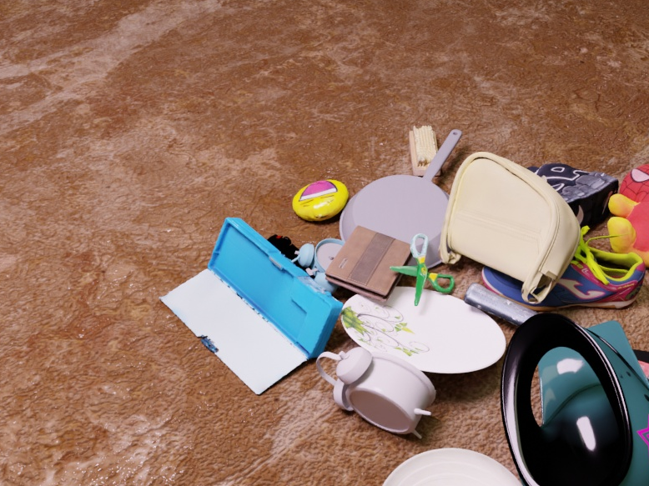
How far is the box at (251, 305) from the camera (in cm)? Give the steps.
Opposite edges: (212, 253), (324, 350)
Real size across the line of sight ≈ 21.0 cm
Size in pixels = √((324 − 212)² + (350 − 253)²) = 148 px
Focal length ≈ 770 px
Distance from the camera = focal length × real size ÷ size in pixels = 770 × 21.0 ÷ 148 = 109.3 cm
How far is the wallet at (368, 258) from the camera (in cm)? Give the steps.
Opposite edges: (336, 255), (396, 280)
Real size across the line of sight ≈ 9.6 cm
Size in pixels = √((396 − 336)² + (280 − 255)²) = 65 px
Distance from the camera = focal length × real size ÷ size in pixels = 770 × 9.6 ÷ 65 = 113.7 cm
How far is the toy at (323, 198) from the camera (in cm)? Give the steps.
Opposite edges: (292, 200), (348, 200)
Real size across the line of sight ≈ 9.3 cm
Size in pixels = 348 − 292 = 56 px
Distance from the camera = focal length × real size ÷ size in pixels = 770 × 9.3 ÷ 56 = 127.9 cm
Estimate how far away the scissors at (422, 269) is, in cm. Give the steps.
Opposite edges: (414, 235), (451, 293)
Real size across the line of sight ≈ 10.1 cm
Size in pixels = √((451 − 414)² + (293 − 235)²) = 69 px
Distance from the camera = focal length × real size ÷ size in pixels = 770 × 10.1 ÷ 69 = 112.7 cm
